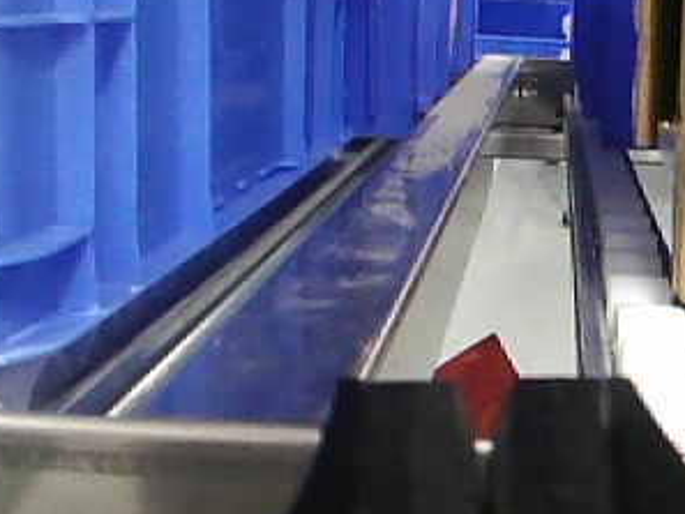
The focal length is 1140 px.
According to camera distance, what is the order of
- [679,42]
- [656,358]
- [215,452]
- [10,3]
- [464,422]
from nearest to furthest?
[464,422] < [215,452] < [10,3] < [656,358] < [679,42]

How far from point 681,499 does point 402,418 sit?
0.088 ft

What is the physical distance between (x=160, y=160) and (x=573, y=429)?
0.274 m

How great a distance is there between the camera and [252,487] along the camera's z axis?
0.646ft

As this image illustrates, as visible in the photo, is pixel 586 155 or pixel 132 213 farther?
pixel 586 155

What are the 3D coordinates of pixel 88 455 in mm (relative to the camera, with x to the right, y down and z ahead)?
(-42, 33, 201)

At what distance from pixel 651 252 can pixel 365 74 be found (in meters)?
0.296

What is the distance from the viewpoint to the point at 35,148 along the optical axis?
0.292m

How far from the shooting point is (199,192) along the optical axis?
39.2 centimetres

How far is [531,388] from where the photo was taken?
10.9 centimetres

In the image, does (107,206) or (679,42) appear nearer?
(107,206)

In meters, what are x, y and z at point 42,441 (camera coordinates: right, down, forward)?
(-0.050, 0.030, 0.204)

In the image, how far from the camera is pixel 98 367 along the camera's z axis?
0.327 m

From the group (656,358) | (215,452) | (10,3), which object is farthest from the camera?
(656,358)

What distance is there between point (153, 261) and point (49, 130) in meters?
0.070

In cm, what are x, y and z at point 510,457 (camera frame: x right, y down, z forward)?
(1.4, 1.7, 9.9)

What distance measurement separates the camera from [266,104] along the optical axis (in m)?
0.492

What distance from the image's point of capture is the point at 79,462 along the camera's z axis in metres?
0.202

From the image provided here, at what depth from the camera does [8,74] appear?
0.911ft

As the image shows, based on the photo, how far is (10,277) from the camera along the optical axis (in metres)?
0.286

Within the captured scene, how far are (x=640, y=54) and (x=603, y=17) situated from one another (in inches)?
12.10

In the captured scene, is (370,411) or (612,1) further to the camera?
(612,1)
